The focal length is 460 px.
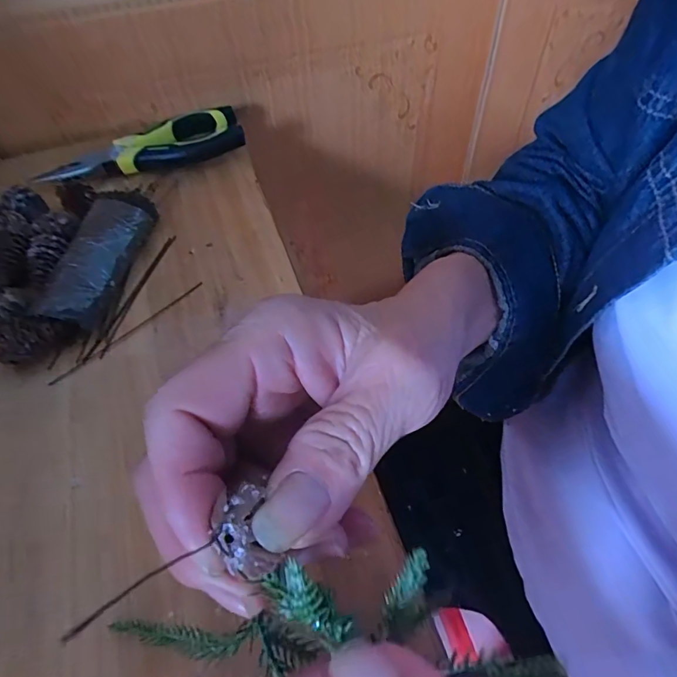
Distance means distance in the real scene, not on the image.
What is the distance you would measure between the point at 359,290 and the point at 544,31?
34.7 centimetres

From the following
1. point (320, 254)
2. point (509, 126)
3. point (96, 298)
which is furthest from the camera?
point (320, 254)

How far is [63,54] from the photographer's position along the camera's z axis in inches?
13.33

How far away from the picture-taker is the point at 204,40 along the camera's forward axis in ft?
1.187

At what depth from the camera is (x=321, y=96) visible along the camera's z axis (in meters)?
0.419

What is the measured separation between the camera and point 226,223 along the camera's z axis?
12.57 inches

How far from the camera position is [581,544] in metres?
0.255

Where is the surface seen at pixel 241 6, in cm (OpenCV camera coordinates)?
(-7.4, -25.4, 34.8)

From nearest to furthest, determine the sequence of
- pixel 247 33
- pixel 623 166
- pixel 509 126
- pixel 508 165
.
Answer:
pixel 623 166
pixel 508 165
pixel 247 33
pixel 509 126

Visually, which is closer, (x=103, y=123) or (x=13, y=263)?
(x=13, y=263)

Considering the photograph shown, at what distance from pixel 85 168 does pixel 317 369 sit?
314 mm

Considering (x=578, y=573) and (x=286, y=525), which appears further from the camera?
(x=578, y=573)

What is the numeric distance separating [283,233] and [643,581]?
1.480ft

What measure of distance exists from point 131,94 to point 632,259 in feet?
1.253

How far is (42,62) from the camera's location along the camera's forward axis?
34.0 centimetres

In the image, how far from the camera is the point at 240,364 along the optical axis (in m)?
0.128

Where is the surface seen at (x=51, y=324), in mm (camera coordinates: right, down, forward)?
(-160, -8, 254)

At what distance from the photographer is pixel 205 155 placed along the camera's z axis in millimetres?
352

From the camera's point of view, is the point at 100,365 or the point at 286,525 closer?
the point at 286,525

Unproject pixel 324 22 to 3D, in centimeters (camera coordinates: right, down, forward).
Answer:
(-1.2, -25.7, 37.1)

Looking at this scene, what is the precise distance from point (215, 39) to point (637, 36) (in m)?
0.296

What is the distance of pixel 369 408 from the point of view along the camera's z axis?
0.129m

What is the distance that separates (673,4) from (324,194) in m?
0.349
